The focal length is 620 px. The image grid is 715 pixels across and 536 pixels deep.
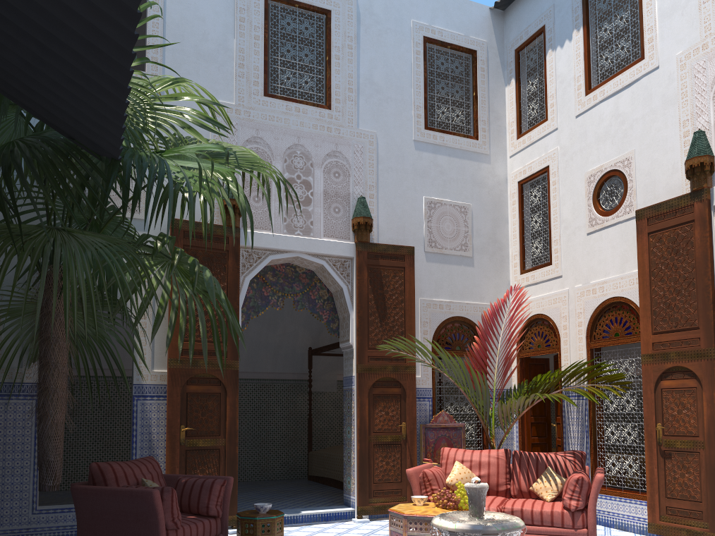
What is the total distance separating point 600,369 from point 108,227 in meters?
3.56

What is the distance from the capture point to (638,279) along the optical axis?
15.9ft

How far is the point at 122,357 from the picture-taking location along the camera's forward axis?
738 centimetres

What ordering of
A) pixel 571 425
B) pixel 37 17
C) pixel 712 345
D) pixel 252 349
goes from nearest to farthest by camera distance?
pixel 37 17
pixel 712 345
pixel 571 425
pixel 252 349

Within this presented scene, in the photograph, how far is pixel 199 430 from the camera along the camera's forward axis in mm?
4826

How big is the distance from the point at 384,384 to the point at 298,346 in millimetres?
2928

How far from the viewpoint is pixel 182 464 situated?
15.4 feet

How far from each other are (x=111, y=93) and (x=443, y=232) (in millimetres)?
4206

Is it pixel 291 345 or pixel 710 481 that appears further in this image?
pixel 291 345

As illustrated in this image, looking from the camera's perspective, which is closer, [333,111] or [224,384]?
[224,384]

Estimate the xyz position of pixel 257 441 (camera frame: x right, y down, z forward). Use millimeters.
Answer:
(-1296, 2235, 7794)

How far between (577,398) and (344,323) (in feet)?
7.25

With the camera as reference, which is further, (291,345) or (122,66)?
(291,345)

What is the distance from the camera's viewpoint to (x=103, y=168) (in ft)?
9.74

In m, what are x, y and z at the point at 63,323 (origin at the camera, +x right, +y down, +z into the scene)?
(-1.71, 0.32, 3.60)

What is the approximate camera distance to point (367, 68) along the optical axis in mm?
6306

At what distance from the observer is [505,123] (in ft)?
22.6

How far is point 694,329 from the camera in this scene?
4.37 m

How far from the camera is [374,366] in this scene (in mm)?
5560

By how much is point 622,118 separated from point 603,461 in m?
2.87

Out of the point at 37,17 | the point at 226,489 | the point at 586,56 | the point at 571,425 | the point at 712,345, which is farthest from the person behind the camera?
the point at 586,56

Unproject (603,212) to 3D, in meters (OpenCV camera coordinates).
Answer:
(2.11, -0.46, 5.42)

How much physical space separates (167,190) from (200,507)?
1941mm
